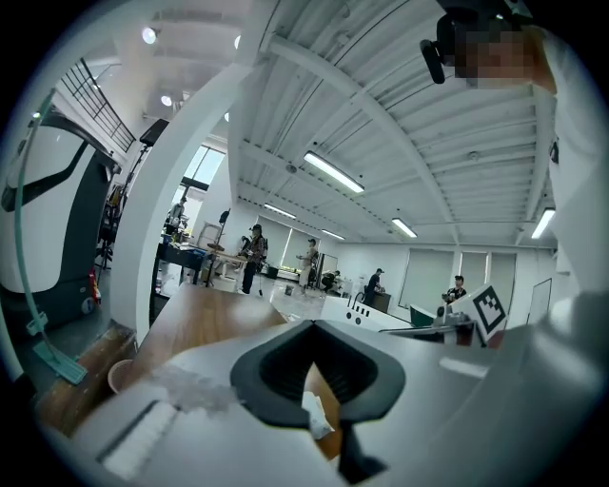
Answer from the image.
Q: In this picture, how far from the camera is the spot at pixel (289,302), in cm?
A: About 334.2 centimeters
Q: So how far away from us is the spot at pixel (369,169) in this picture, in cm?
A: About 222.6 centimeters
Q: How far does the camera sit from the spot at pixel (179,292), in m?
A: About 0.594 meters
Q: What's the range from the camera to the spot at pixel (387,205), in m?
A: About 3.148 meters
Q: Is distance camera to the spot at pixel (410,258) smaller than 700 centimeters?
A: Yep
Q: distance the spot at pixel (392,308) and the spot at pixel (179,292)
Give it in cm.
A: About 499.9 centimeters
